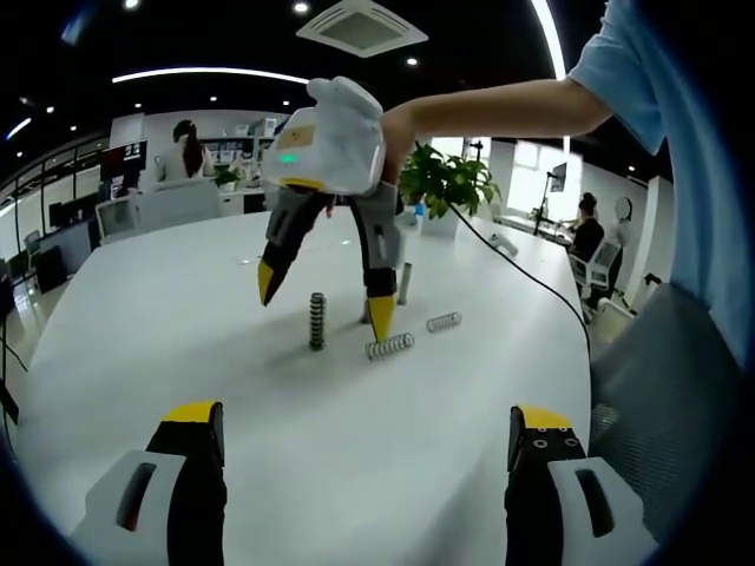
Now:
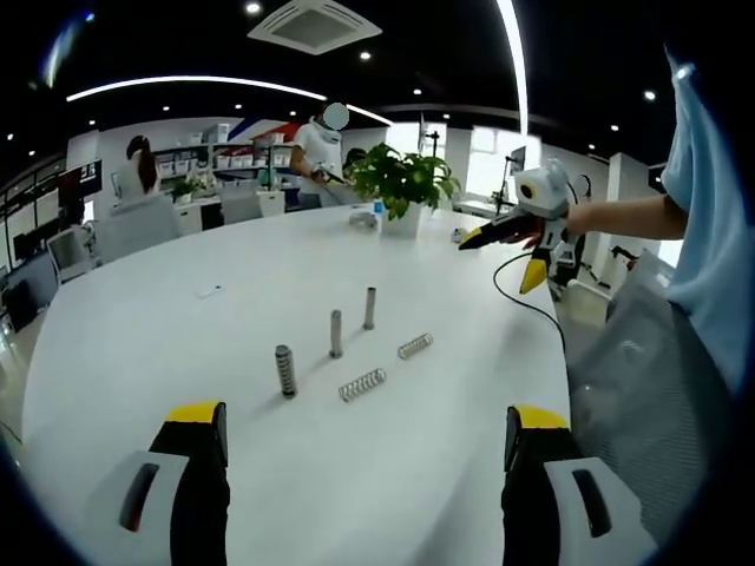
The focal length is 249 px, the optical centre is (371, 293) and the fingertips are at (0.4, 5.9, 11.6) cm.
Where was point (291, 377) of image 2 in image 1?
[322, 329]
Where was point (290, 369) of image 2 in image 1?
[322, 320]
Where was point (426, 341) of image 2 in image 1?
[455, 319]
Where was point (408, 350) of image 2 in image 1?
[437, 324]
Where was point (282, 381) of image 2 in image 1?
[312, 330]
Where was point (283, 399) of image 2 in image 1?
[310, 350]
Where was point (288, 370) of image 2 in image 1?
[320, 320]
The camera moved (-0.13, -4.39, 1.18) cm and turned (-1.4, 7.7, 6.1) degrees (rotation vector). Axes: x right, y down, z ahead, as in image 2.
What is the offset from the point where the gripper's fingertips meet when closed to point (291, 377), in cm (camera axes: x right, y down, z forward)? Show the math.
Match in image 1: (322, 329)
Lens distortion: too large to triangulate
Depth by eye ~ 21.5 cm
Right of the camera ~ -7.5 cm
Down from the camera ~ 7.9 cm
Offset = (right, down, depth) - fingertips = (-7.5, 7.9, 21.5) - (0.4, 5.9, 11.6) = (-7.9, 2.0, 9.9) cm
Between the fingers? no
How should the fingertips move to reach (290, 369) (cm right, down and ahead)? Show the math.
Match in image 1: (322, 320)
Lens distortion: too large to triangulate
Depth by eye ~ 20.9 cm
Right of the camera ~ -7.3 cm
Down from the camera ~ 6.9 cm
Offset = (right, down, depth) - fingertips = (-7.3, 6.9, 20.9) - (0.4, 5.9, 11.6) = (-7.7, 1.0, 9.3) cm
Between the fingers? no
